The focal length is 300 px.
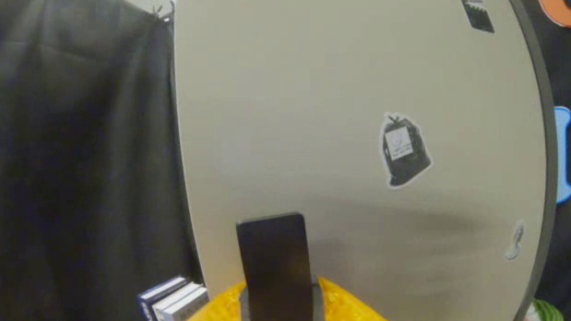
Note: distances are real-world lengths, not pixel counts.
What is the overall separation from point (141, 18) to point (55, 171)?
768 millimetres

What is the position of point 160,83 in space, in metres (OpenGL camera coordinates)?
(-0.478, 0.338, -1.058)

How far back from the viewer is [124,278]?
74.6 centimetres

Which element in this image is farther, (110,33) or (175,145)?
(175,145)

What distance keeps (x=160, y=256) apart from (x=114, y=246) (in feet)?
0.592

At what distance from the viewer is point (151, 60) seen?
1.024 meters

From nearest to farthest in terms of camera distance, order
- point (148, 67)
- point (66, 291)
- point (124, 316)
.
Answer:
point (66, 291) < point (124, 316) < point (148, 67)

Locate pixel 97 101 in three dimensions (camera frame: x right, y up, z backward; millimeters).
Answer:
(-567, 202, -770)

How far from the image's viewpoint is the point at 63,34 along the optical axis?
63.7 cm

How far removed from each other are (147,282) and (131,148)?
491 mm

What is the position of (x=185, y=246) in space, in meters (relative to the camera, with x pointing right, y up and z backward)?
(-0.357, -0.354, -1.003)

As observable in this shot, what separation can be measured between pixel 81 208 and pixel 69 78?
0.420 meters

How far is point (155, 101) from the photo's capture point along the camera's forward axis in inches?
39.94

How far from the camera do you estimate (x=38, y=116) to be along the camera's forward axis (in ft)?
1.889

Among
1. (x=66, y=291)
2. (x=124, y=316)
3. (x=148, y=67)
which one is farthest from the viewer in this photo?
(x=148, y=67)

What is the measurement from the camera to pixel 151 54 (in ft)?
3.367

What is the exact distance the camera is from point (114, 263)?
732mm

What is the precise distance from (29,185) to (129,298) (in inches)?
18.76

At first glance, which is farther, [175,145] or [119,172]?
[175,145]

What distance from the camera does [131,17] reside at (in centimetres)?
92.4

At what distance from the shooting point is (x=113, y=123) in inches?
32.44

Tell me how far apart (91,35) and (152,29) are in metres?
0.344

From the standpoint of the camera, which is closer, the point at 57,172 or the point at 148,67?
the point at 57,172
